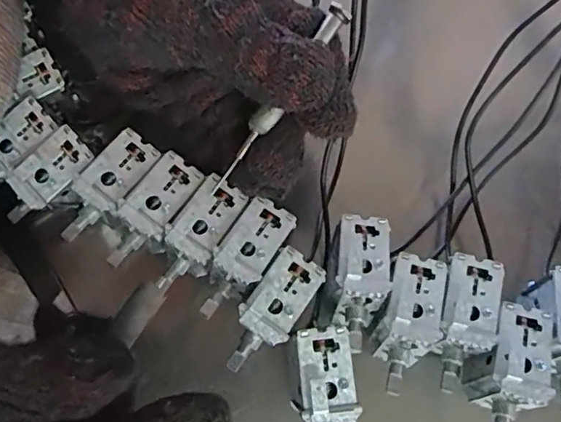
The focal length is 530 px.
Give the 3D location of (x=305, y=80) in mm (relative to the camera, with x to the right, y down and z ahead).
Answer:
(10, -51, 206)

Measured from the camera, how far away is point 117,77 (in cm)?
24.7

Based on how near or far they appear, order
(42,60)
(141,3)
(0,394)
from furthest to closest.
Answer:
1. (42,60)
2. (141,3)
3. (0,394)

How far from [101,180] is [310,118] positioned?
3.85 inches

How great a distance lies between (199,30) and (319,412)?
15.7 centimetres

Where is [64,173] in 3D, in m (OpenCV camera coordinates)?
(-0.100, -0.017, 0.242)

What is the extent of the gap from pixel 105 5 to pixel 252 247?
0.385ft

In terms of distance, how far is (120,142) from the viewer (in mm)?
243

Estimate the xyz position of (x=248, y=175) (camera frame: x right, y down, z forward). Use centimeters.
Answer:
(-1.4, -1.5, 23.0)

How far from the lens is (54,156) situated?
24.2 centimetres

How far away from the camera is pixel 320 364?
212 mm

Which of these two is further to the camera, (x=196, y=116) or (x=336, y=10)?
(x=196, y=116)

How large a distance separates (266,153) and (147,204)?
58 millimetres

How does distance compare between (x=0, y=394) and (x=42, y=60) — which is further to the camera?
(x=42, y=60)

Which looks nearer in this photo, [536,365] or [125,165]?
[536,365]

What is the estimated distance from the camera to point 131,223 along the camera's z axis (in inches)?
8.95

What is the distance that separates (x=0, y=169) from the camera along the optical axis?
245mm

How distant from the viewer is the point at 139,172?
24.0cm

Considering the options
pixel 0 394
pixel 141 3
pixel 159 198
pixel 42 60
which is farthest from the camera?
pixel 42 60

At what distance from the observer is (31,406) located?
0.571 ft

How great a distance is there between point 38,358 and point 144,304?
4.7 cm

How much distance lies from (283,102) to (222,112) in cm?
4.5

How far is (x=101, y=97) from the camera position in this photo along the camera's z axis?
0.975 feet
